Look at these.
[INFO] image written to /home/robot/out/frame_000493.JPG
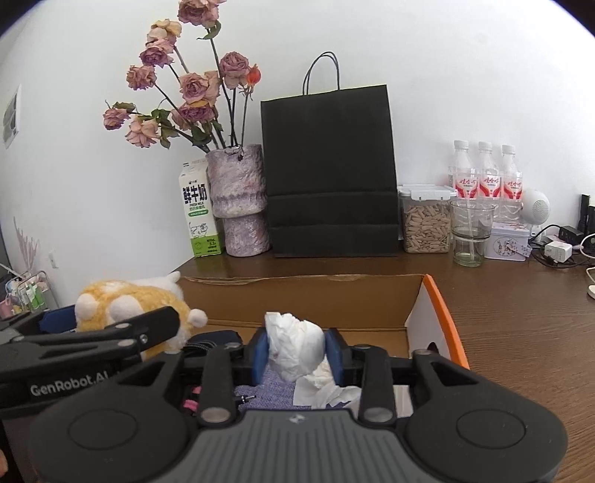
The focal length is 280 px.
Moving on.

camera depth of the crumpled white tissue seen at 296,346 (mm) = 131
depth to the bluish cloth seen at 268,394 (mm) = 225
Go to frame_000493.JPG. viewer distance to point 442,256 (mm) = 489
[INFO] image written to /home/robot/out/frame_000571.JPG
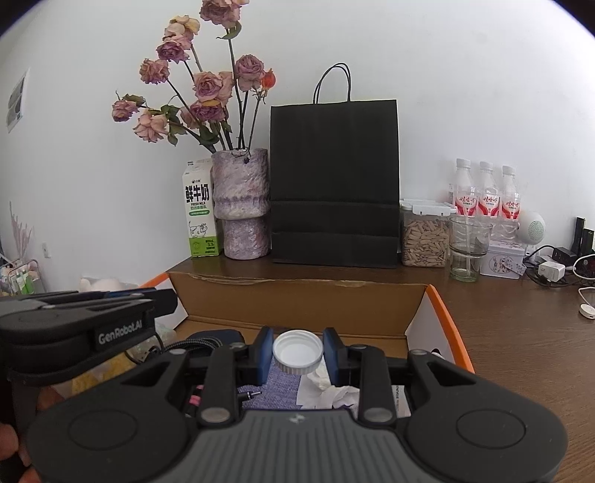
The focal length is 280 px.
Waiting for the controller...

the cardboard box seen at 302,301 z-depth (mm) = 314
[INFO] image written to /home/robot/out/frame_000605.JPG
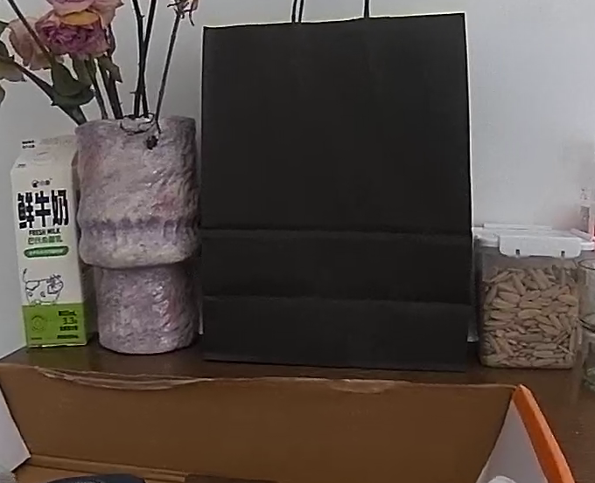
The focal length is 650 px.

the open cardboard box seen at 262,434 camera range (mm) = 361
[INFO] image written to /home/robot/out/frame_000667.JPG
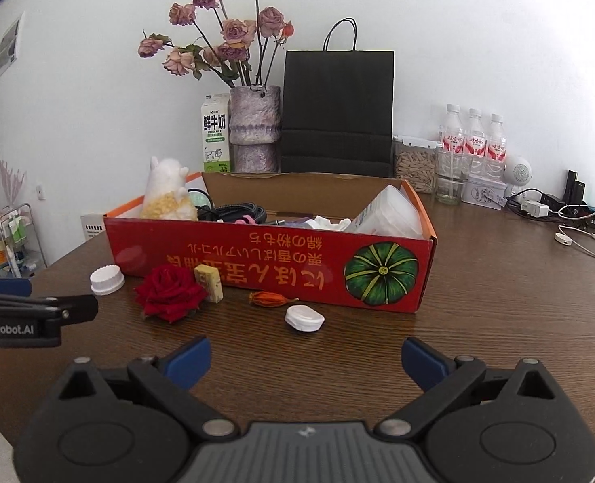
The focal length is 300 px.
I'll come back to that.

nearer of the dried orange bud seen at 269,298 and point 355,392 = point 355,392
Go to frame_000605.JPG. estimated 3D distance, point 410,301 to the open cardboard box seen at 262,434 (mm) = 264
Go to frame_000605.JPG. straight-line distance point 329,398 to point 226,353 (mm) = 291
